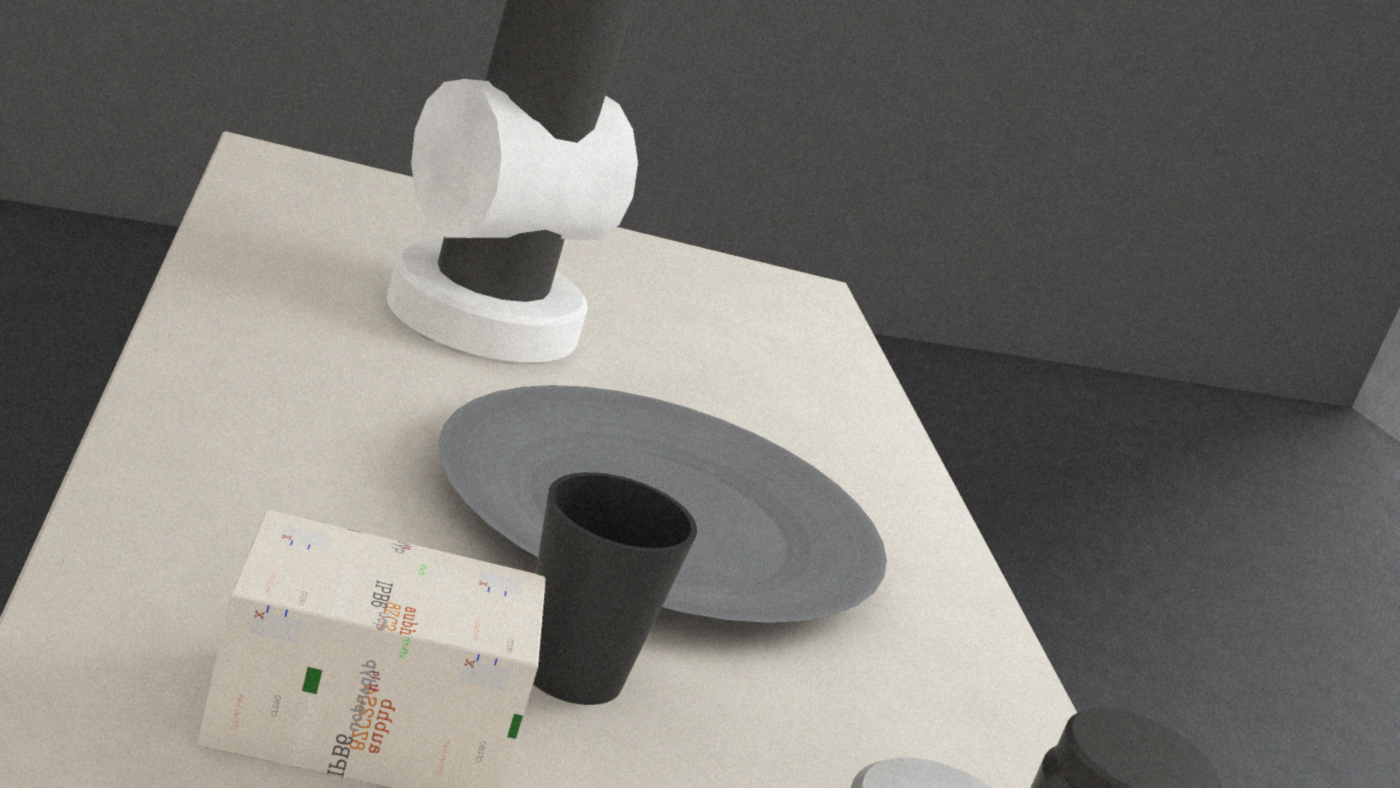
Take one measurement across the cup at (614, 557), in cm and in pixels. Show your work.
Real size ~ 10.8 cm
Edges: (590, 704), (628, 478)
Size in pixels = sqrt((628 - 590)**2 + (704 - 478)**2) = 229 px
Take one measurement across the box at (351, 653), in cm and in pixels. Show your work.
Real size ~ 12.4 cm
Edges: (223, 625), (529, 693)
Size in pixels = sqrt((529 - 223)**2 + (693 - 625)**2) = 313 px
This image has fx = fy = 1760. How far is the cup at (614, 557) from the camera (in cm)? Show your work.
Depth = focal length * real size / size in pixels = 1760 * 10.8 / 229 = 83.0 cm
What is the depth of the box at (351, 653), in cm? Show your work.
Depth = focal length * real size / size in pixels = 1760 * 12.4 / 313 = 69.7 cm
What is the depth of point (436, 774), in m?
0.721
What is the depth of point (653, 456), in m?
1.086
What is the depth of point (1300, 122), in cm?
412.8
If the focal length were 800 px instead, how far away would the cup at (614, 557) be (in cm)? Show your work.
Depth = focal length * real size / size in pixels = 800 * 10.8 / 229 = 37.7 cm
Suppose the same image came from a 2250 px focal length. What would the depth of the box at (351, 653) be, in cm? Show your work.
Depth = focal length * real size / size in pixels = 2250 * 12.4 / 313 = 89.1 cm
